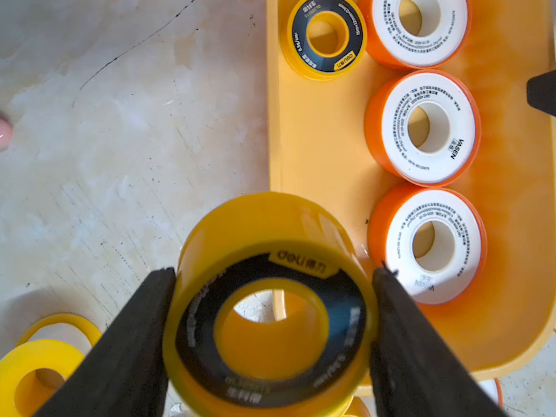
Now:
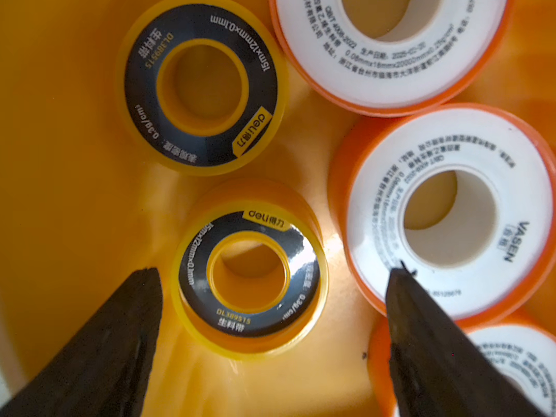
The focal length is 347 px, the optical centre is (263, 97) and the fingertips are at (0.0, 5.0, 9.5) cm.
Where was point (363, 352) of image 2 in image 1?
[366, 218]
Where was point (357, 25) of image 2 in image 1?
[402, 25]
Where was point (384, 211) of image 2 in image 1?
[399, 114]
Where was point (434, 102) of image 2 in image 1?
[429, 67]
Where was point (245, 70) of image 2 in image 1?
[348, 32]
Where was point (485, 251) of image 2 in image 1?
[442, 149]
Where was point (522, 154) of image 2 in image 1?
[464, 105]
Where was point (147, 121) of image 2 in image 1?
[298, 41]
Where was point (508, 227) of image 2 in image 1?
[454, 140]
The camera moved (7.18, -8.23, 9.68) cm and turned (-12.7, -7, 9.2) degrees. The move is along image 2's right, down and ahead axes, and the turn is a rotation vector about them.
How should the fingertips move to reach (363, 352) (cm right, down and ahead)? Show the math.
Same point in image 1: (366, 218)
Lens distortion: small
Corrected for the turn = (366, 218) rotated by (12.7, 7, -9.2) degrees = (420, 119)
Parallax in y = 119 - 352 = -233 px
Pixels from centre = 119 - 97 = 22 px
Depth = (focal length · move down - pixels from centre · move ahead) / parallax = (347 · (-8.23) - 22 · 9.68) / (-233) = (-2855.81 - 212.96) / (-233) = -3068.77 / (-233) = 13.2 cm
Right of the camera ≈ 3.8 cm
Down from the camera ≈ 9.1 cm
Offset = (right, down, depth) - fingertips = (3.8, 9.1, 13.2) - (0.0, 5.0, 9.5) = (3.8, 4.1, 3.7) cm
Is that point where the fingertips would close? no
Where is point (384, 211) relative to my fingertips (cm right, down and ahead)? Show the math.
Same point in image 1: (399, 114)
Lens distortion: small
Corrected for the turn = (399, 114) rotated by (12.7, 7, -9.2) degrees = (449, 8)
Parallax in y = 8 - 211 = -203 px
Pixels from centre = 8 - 97 = -89 px
Depth = (focal length · move down - pixels from centre · move ahead) / parallax = (347 · (-8.23) - (-89) · 9.68) / (-203) = (-2855.81 - (-861.52)) / (-203) = -1994.29 / (-203) = 9.8 cm
Right of the camera ≈ 3.4 cm
Down from the camera ≈ 3.0 cm
Offset = (right, down, depth) - fingertips = (3.4, 3.0, 9.8) - (0.0, 5.0, 9.5) = (3.4, -2.0, 0.3) cm
Is that point where the fingertips would close? maybe
